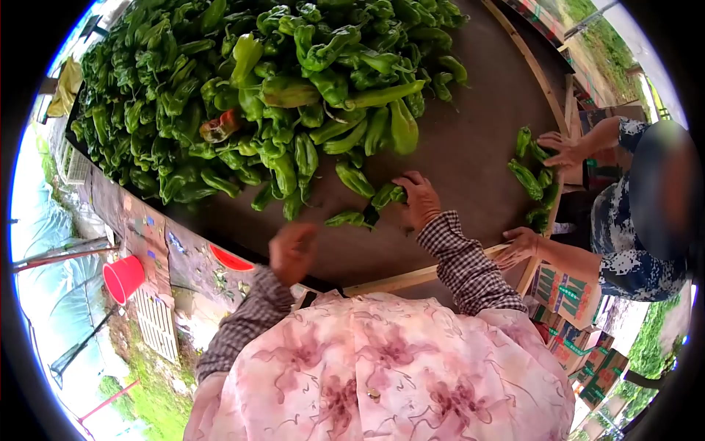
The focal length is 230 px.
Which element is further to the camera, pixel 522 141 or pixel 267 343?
pixel 522 141

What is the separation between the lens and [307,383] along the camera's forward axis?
168 millimetres

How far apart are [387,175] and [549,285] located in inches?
59.13

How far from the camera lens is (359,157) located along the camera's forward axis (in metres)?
0.449

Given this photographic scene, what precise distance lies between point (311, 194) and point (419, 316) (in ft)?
1.111

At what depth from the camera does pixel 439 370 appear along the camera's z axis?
0.533 feet

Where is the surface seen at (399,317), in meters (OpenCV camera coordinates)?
(0.051, 0.104, 0.249)

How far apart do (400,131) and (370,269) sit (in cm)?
33.1

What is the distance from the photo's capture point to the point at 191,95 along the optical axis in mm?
317

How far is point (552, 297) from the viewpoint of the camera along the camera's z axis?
42.70 inches

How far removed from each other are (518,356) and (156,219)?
5.501 feet

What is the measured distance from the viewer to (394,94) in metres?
0.325

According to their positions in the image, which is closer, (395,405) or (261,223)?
(395,405)

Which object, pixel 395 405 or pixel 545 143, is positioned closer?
pixel 395 405

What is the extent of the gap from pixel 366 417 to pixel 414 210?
348 mm

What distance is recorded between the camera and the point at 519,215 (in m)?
0.553

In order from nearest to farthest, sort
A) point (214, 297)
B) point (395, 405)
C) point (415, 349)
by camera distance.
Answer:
point (395, 405) < point (415, 349) < point (214, 297)

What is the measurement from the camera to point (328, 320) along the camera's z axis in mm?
244

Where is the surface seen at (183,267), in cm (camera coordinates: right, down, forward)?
(-114.8, 25.8, 116.2)

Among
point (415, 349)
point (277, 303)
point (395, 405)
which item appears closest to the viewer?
point (395, 405)

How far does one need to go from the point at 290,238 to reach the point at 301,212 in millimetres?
160

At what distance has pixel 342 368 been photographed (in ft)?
0.565

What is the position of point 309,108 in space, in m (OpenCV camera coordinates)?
(-0.080, -0.205, 0.344)
